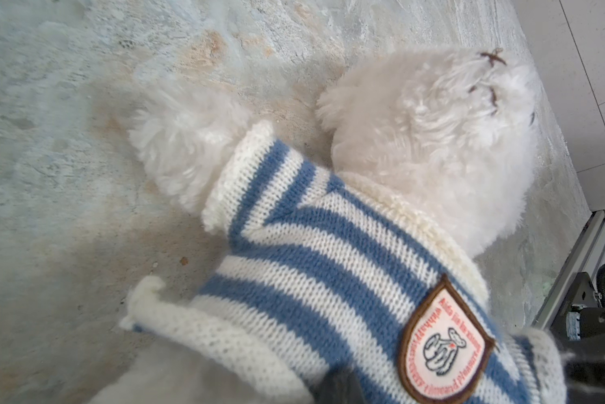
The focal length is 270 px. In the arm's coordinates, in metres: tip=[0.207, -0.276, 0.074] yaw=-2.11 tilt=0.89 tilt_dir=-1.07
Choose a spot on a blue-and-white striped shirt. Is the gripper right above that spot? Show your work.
Blue-and-white striped shirt: pixel (321, 274)
Going straight down, the gripper lands at: (270, 359)
Error right in the picture ≈ -0.012 m (measured parallel to the ground, though from here the point appears right of the landing spot)
Error up in the picture ≈ 0.035 m
Picture right, in the arm's axes = (cos(yaw), sin(yaw)) = (cos(-2.11), sin(-2.11)) = (-0.513, -0.858)
Picture up, in the arm's axes = (-sin(yaw), cos(yaw)) = (0.858, -0.513)
Move = error right * picture right + error up * picture up = -0.012 * (-0.513, -0.858) + 0.035 * (0.858, -0.513) = (0.036, -0.008) m
Target = tip + move = (0.207, -0.276) + (0.036, -0.008) = (0.243, -0.284) m
Length of the move = sqrt(0.036^2 + (-0.008)^2) = 0.037 m
Lined up (within 0.02 m)? 0.037 >= 0.02, so no
